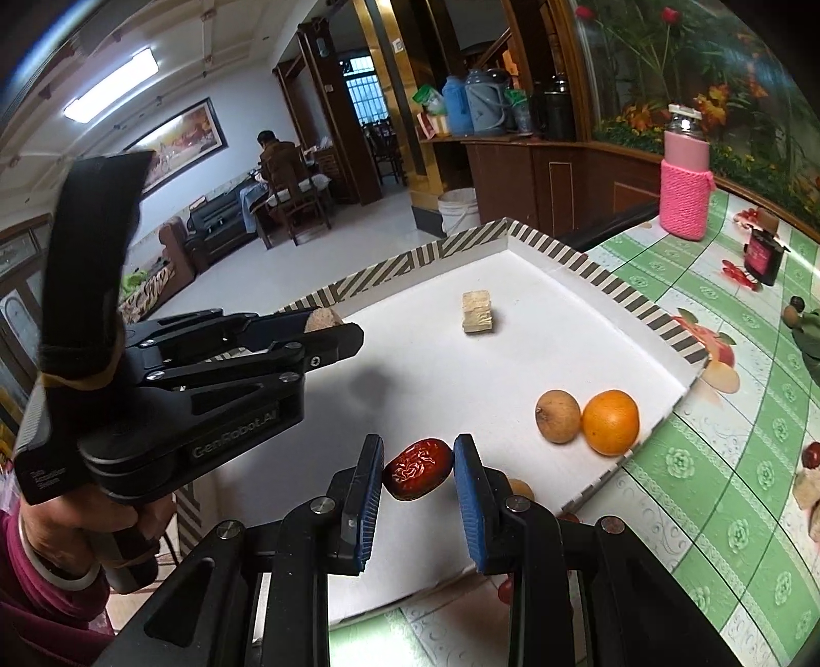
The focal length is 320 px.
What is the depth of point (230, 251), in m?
3.600
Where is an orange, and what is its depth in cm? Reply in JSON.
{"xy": [610, 425], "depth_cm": 13.5}
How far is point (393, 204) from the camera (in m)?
3.033
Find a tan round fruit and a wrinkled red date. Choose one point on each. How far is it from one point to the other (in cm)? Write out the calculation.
Tan round fruit: pixel (556, 408), depth ~ 15.1 cm
Wrinkled red date: pixel (423, 466), depth ~ 11.2 cm
Difference in the image plane ~ 7.2 cm
Depth difference = 15.1 - 11.2 = 3.9 cm
Distance = sqrt(difference in the image plane**2 + depth difference**2) = sqrt(7.2**2 + 3.9**2) = 8.2 cm
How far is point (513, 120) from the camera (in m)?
1.122
